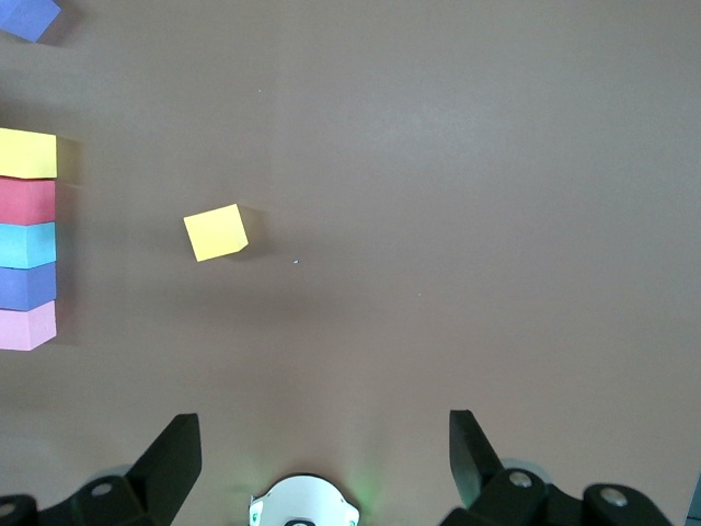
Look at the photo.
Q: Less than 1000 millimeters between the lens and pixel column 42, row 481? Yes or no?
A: yes
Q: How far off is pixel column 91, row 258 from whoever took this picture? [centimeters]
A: approx. 64.1 centimeters
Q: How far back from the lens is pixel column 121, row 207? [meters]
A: approx. 0.625 meters
